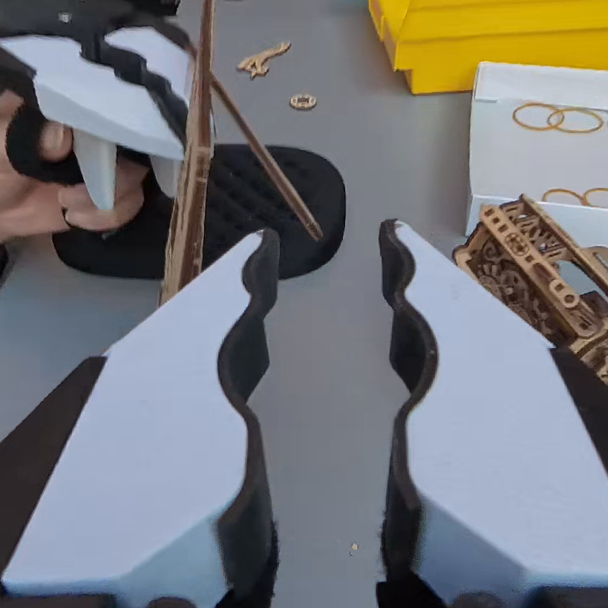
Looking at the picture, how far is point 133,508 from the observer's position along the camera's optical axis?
73 mm

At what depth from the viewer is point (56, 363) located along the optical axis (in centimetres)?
32.8

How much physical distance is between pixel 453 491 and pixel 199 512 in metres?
0.030

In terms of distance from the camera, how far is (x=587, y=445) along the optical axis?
7.7 cm

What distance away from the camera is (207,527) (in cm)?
7.0

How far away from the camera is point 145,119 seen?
0.199m

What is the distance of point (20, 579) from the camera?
6.6 centimetres

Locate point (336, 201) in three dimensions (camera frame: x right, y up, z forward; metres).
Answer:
(0.023, 0.068, 0.390)

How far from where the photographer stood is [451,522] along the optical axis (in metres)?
0.069

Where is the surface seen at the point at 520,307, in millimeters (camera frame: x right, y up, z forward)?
(94, -1, 253)

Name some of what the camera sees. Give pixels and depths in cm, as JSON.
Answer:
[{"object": "sheet", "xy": [195, 157], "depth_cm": 15.7}, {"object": "partly built wooden model", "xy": [562, 296], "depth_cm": 22.9}, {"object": "thin loose strip", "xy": [269, 165], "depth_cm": 31.1}]

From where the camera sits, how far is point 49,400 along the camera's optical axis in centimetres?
8.9
